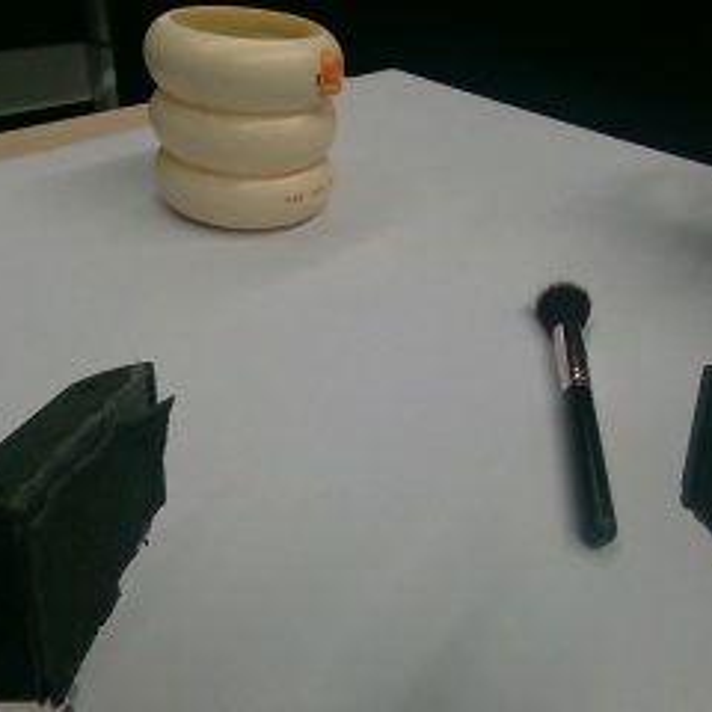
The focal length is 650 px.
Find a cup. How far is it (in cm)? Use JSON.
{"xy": [244, 63], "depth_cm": 30.4}
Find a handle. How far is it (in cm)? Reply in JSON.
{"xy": [591, 496], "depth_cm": 22.2}
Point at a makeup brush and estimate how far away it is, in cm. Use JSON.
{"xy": [562, 310], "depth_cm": 30.8}
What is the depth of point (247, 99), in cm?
31.1
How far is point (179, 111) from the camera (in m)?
0.323
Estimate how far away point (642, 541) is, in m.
0.224
